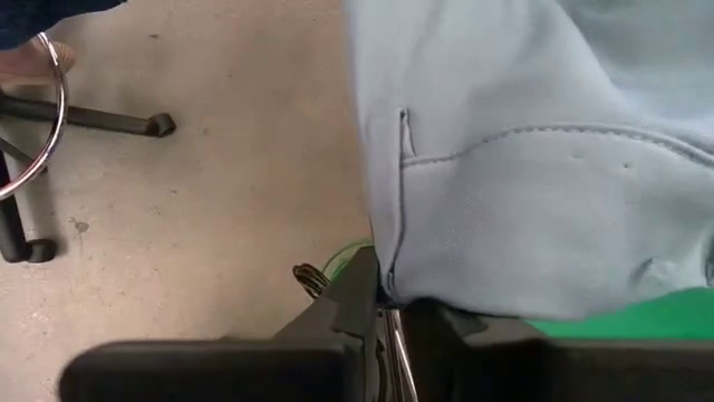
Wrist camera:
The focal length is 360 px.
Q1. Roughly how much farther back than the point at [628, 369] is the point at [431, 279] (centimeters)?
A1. 4.5 centimetres farther.

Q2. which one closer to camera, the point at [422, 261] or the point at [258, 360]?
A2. The point at [258, 360], it seems.

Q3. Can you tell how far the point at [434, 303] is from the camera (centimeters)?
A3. About 7.5 centimetres.

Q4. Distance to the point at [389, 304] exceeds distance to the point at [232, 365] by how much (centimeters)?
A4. It's 4.9 centimetres deeper.

